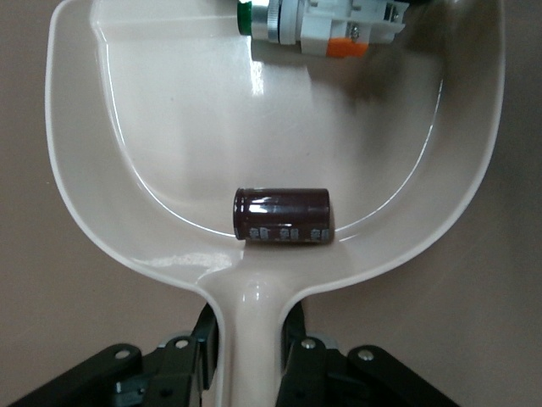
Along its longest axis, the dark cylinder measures 5.1 centimetres.
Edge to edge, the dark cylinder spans 2.9 centimetres.
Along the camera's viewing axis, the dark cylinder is 18.0 centimetres out.
